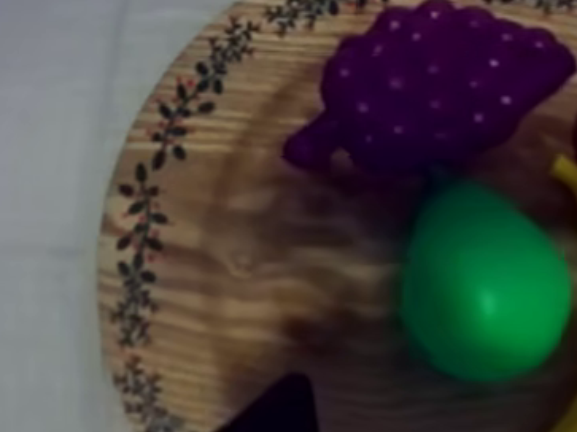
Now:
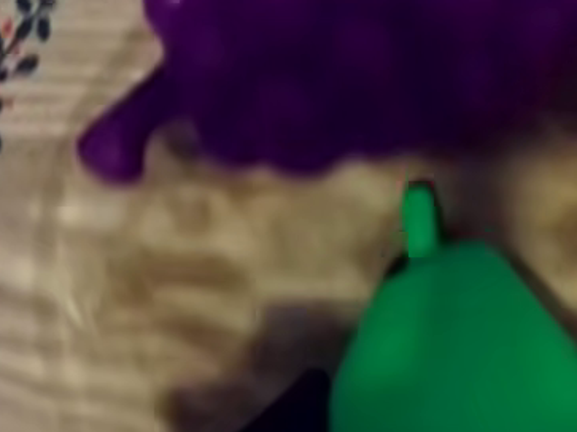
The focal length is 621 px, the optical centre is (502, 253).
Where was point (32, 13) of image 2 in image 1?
[209, 76]
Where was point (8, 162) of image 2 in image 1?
[190, 167]
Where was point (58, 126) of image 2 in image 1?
[226, 147]
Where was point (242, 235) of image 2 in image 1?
[349, 217]
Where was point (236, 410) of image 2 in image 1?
[340, 323]
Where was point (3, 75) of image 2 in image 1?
[187, 113]
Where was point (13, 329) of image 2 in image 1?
[183, 276]
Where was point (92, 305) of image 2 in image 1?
[245, 261]
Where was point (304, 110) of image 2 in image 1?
[410, 135]
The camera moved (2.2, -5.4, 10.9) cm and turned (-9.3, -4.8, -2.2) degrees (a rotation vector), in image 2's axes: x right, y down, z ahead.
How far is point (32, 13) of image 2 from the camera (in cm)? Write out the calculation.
Same point in image 1: (209, 76)
Lens distortion: too large to triangulate
Estimated depth ≈ 12.1 cm
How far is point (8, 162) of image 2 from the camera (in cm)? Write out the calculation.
Same point in image 1: (190, 167)
Lens distortion: too large to triangulate
Estimated depth ≈ 12.5 cm
